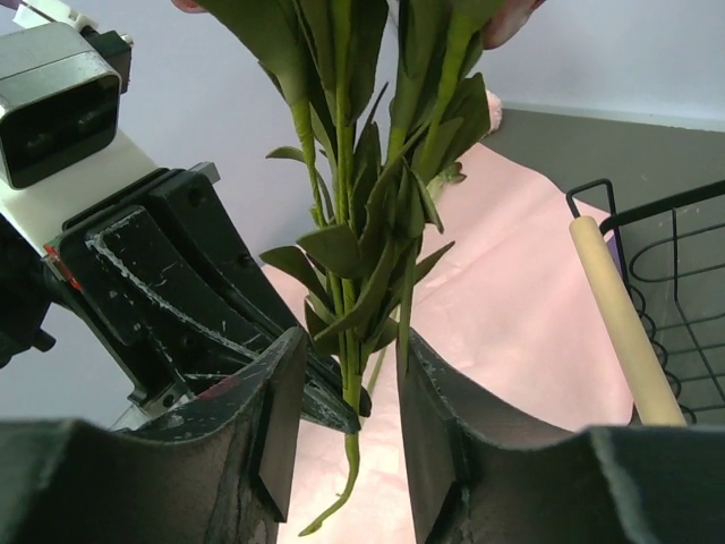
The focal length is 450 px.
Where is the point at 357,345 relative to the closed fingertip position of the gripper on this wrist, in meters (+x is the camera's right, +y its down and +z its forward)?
(0.002, 0.003, 0.003)

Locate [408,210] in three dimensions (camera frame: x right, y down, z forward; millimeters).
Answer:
(13, -19, 126)

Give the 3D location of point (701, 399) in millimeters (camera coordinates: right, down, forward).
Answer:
(291, 106, 377)

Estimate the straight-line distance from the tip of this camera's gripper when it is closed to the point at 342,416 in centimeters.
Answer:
4.5

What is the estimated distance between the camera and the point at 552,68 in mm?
664

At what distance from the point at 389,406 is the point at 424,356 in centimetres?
43.3

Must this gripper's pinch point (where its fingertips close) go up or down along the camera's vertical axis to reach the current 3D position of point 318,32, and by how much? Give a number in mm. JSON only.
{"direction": "up", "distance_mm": 75}

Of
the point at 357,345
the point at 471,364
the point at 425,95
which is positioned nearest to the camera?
the point at 425,95

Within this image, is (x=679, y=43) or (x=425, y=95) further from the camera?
(x=679, y=43)

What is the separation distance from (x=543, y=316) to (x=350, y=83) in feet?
1.47

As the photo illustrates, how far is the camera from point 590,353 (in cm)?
44.9

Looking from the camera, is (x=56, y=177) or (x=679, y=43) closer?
(x=56, y=177)

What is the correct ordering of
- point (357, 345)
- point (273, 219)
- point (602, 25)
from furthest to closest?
point (273, 219), point (602, 25), point (357, 345)

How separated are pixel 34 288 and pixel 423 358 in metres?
0.23

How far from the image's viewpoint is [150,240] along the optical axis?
0.16m

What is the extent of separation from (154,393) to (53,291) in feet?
0.27

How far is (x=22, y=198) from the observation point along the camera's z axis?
0.16 meters

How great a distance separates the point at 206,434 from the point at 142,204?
0.14 meters

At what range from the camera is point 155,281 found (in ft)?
0.53

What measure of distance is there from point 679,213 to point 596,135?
18.5cm

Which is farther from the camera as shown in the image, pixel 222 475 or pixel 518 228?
pixel 518 228

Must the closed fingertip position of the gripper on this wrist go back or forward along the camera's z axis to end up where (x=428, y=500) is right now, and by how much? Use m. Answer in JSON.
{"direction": "back", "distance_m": 0.063}

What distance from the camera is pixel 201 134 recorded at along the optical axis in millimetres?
664

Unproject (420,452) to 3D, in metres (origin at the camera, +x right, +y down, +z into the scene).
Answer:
(0.013, 0.039, 0.097)

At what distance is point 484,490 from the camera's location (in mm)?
53

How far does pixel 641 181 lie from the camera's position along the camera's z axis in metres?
0.54

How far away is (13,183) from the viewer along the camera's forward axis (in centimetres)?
15.1
